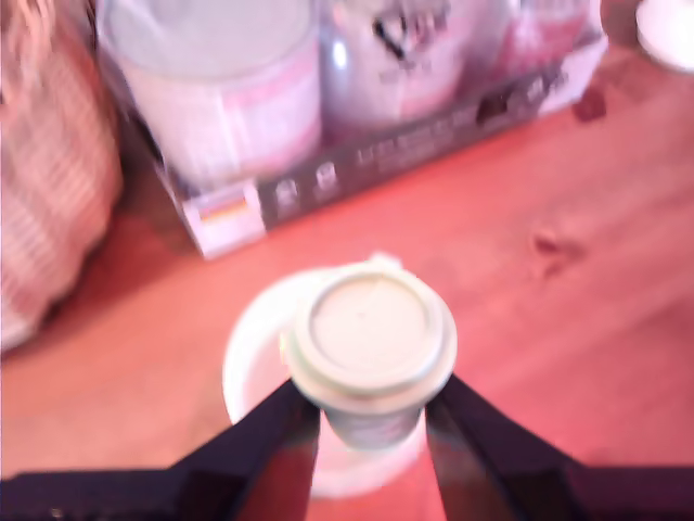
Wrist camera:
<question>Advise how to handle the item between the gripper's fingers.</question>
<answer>Grip gently and keep it upright</answer>
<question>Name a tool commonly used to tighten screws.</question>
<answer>A screwdriver</answer>
<question>Is it the spot at (683, 292) or the spot at (172, 46) that's farther from the camera?</question>
<answer>The farther one is the spot at (683, 292).</answer>
<question>Tell me if the point at (369, 345) is nearer to the camera than 200 mm. Reply YES or NO.</question>
<answer>YES</answer>
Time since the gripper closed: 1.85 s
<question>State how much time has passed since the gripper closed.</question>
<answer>It has been 1.85 s since the gripper closed.</answer>
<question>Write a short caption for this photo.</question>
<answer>Gripper holding a small lidded container</answer>
<question>which one is more distant the spot at (141, 223) or the spot at (304, 404)</question>
<answer>The spot at (141, 223) is the farther one.</answer>
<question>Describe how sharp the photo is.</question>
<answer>Blurry and soft</answer>
<question>How far from the point at (369, 345) is the spot at (172, 46)? Roughly is fine.</question>
<answer>Close to 192 mm.</answer>
